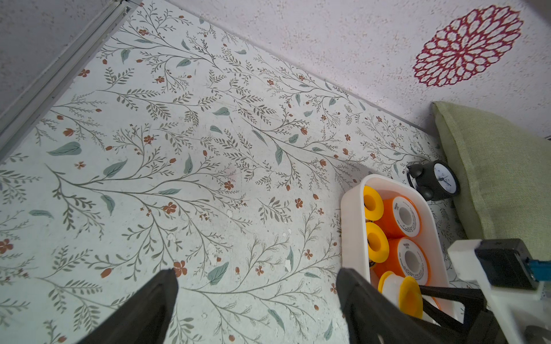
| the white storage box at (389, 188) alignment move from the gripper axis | right: 239 mm, down: 103 mm |
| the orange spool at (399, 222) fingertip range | 333 mm |
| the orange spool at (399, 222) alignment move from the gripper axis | right: 235 mm, down: 136 mm |
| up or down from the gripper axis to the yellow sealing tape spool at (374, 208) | down |
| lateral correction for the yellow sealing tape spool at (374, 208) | right |
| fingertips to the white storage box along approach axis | 246 mm |
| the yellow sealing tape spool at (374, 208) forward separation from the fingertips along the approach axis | 207 mm |
